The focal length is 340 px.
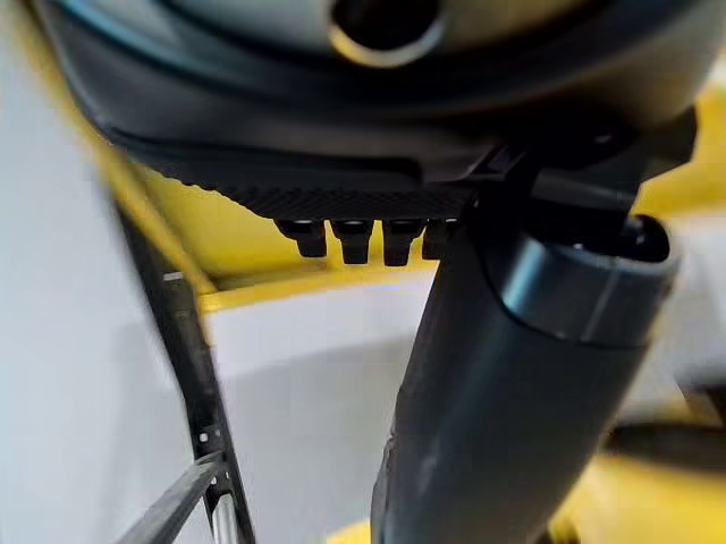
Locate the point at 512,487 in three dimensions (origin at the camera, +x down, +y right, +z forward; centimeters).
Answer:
(4.4, 3.0, 7.8)

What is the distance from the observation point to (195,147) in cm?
6.0

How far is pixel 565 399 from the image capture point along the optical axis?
6.5 centimetres

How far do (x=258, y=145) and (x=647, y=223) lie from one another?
69 mm

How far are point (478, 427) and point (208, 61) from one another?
78 mm

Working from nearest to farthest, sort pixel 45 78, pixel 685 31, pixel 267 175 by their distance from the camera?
pixel 685 31 < pixel 267 175 < pixel 45 78

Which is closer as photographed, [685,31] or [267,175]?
[685,31]

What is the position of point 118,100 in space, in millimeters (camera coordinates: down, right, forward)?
(-29, -40, 53)

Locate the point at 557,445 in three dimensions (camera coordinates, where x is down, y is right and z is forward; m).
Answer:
(0.031, 0.036, 0.070)

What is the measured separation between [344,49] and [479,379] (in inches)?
2.34

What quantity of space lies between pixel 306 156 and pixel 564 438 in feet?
0.240

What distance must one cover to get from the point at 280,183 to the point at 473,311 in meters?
0.045

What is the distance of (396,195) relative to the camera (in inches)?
2.89

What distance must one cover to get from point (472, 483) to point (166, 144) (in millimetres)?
92

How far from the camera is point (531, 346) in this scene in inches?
2.40

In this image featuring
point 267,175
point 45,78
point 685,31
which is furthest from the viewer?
point 45,78

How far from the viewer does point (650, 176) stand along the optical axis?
58 millimetres

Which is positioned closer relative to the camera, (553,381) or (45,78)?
(553,381)

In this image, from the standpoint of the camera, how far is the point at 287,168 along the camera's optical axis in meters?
0.065

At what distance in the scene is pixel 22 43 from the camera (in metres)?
0.135

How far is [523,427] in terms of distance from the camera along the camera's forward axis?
6.9cm

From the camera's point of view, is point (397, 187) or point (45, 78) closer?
point (397, 187)

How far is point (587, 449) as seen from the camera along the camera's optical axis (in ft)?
0.232
